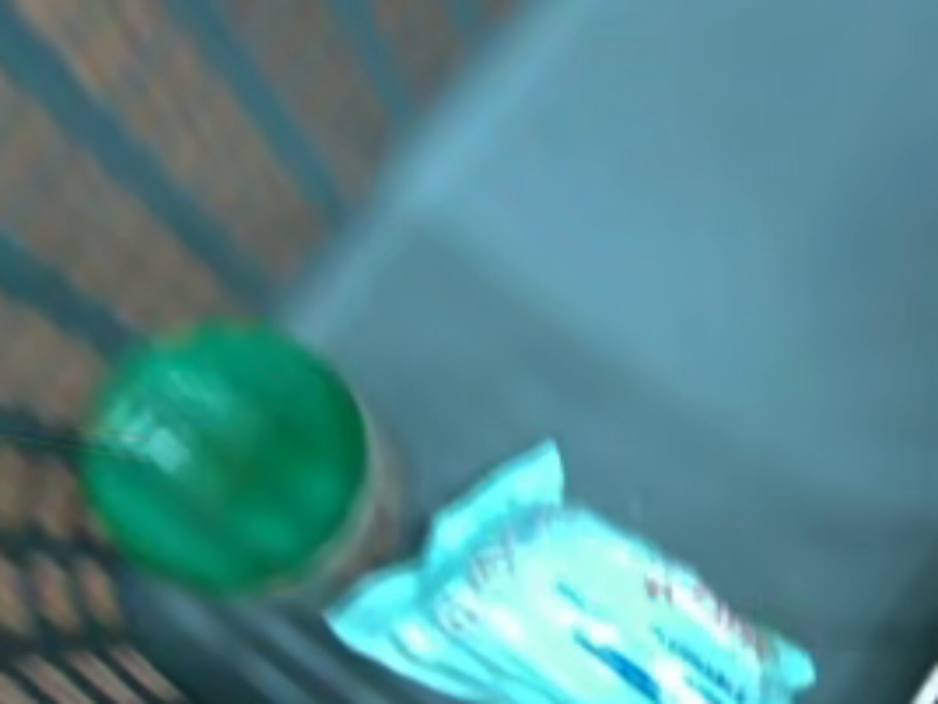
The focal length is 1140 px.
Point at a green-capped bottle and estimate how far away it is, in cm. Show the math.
Pixel: (236, 460)
Edges: (239, 327), (239, 597)
Span in pixels = 597 - 327 = 270 px
Real span ≈ 6.6 cm
Distance = focal length × real span / span in pixels = 1140 × 6.6 / 270 = 27.9 cm
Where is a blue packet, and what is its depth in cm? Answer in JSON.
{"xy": [540, 618], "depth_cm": 30.7}
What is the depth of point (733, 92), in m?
0.393
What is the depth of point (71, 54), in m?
0.235
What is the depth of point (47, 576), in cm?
30.4
